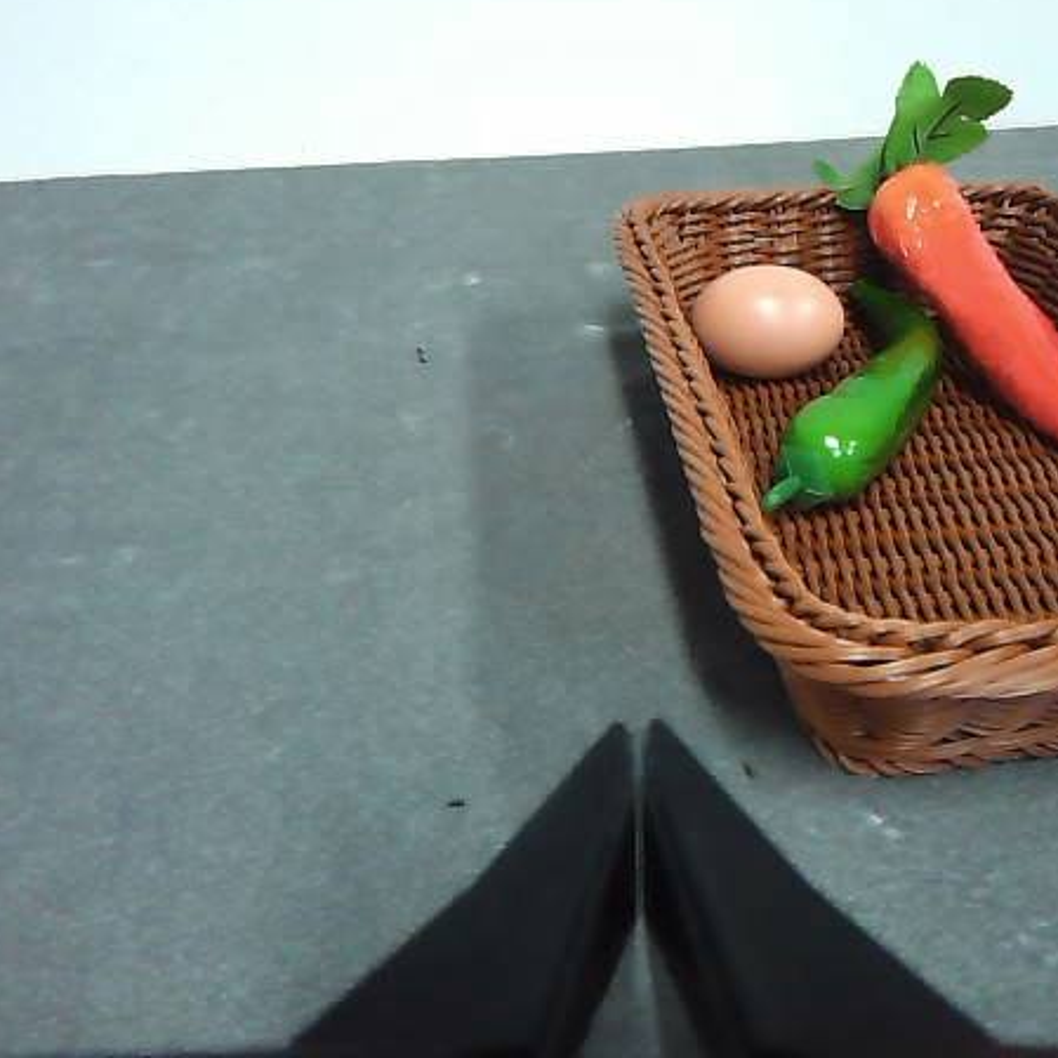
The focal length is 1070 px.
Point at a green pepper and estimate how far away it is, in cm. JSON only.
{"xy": [840, 444], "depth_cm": 33.5}
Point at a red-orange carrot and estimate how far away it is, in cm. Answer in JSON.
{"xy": [922, 227], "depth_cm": 41.9}
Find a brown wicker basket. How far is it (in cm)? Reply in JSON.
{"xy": [1016, 597], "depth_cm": 31.8}
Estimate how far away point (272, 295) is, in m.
0.527
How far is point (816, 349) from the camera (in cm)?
41.9
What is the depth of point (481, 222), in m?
0.613
